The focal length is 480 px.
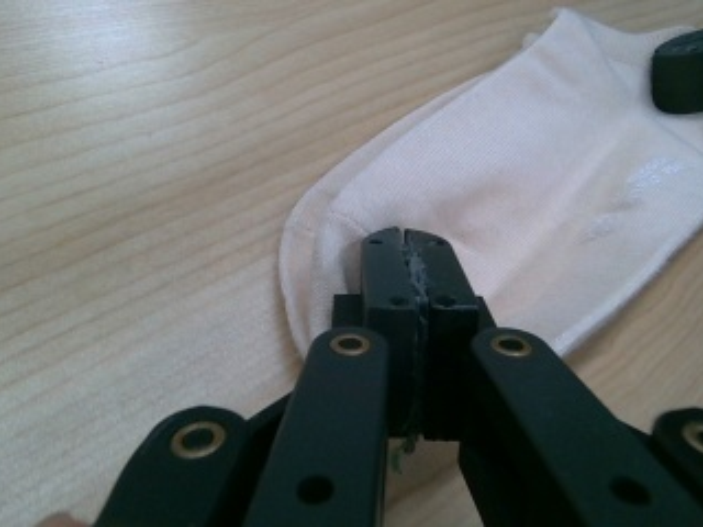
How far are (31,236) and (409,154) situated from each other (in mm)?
87

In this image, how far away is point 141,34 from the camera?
0.467 ft

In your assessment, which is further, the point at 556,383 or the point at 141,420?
the point at 141,420

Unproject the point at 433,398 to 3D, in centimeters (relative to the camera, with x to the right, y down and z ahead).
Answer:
(1.4, 2.3, 8.0)

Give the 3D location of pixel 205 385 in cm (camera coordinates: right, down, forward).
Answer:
(-2.9, 2.5, 9.6)

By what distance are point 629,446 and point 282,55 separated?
0.142 m

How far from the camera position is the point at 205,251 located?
11.1 centimetres

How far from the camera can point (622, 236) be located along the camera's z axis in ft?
0.419

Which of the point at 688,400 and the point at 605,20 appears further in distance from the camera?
the point at 605,20

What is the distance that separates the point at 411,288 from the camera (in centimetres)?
8.3

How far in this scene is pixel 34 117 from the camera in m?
0.119

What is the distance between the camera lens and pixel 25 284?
0.321 feet

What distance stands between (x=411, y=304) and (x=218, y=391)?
0.148 feet

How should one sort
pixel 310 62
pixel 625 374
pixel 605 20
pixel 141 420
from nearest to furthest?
pixel 141 420, pixel 625 374, pixel 310 62, pixel 605 20

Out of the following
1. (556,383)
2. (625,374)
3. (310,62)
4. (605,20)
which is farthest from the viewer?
(605,20)

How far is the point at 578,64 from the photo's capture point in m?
0.161

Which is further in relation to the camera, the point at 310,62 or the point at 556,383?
the point at 310,62

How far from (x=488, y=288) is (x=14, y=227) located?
0.106 metres

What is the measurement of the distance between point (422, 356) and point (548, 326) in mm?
40

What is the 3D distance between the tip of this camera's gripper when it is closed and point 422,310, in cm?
3.3

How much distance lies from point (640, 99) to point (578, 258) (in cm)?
8.9

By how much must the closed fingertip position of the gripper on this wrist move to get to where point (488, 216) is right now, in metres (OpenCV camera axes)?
(0.025, -0.020, 0.008)

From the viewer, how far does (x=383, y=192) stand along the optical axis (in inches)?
4.25

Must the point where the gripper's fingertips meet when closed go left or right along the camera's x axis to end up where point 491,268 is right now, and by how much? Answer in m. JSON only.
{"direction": "right", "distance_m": 0.023}

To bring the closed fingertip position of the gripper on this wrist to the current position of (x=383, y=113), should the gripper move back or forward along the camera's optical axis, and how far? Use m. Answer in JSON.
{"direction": "forward", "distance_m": 0.035}

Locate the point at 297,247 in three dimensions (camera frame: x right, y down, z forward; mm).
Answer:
(-12, -4, 104)

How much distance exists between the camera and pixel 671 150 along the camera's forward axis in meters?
0.157
